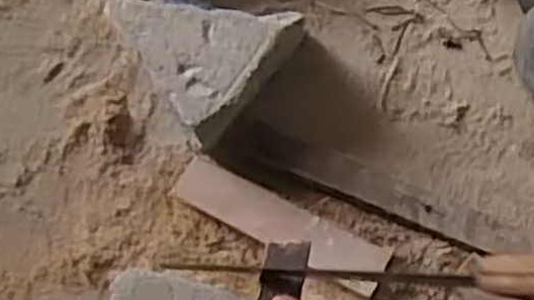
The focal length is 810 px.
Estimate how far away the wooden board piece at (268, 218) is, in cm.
63.4
